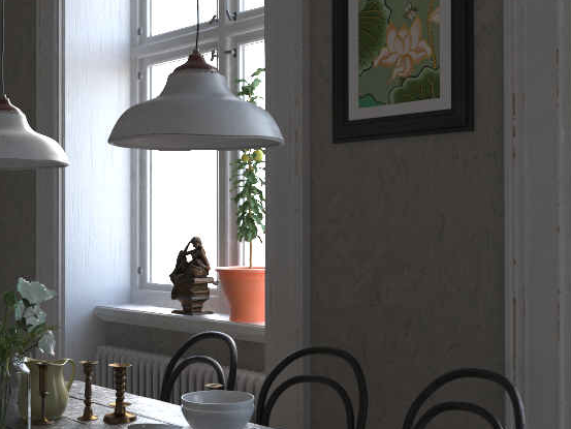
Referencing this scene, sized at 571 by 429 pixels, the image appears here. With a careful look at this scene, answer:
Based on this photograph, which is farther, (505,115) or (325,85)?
(325,85)

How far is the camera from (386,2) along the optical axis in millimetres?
2779

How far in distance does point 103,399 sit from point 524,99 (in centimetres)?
155

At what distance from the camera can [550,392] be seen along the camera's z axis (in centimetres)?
236

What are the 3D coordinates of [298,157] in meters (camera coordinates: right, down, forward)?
(0.04, -0.19, 3.00)

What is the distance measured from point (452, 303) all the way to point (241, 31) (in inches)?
67.4

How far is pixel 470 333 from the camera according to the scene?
2568 mm

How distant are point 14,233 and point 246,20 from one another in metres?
1.63

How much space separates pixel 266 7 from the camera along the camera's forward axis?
3134 millimetres

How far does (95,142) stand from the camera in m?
4.24

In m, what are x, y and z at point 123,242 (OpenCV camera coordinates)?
(-0.78, 0.13, 4.35)

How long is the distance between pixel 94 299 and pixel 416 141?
2.08m

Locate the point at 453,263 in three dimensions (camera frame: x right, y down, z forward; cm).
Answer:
(47, 14, 261)

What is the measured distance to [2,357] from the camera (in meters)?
2.28

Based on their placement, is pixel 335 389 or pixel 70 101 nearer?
pixel 335 389

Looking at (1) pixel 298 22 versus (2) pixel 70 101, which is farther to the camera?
(2) pixel 70 101

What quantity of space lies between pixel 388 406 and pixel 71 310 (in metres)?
1.89

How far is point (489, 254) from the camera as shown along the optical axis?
2526 mm

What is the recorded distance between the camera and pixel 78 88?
13.7 feet

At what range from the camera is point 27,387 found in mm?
2286

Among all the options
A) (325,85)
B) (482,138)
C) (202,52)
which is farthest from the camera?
(202,52)

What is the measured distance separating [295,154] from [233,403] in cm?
109

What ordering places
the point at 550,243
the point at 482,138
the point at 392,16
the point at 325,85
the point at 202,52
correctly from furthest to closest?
the point at 202,52
the point at 325,85
the point at 392,16
the point at 482,138
the point at 550,243
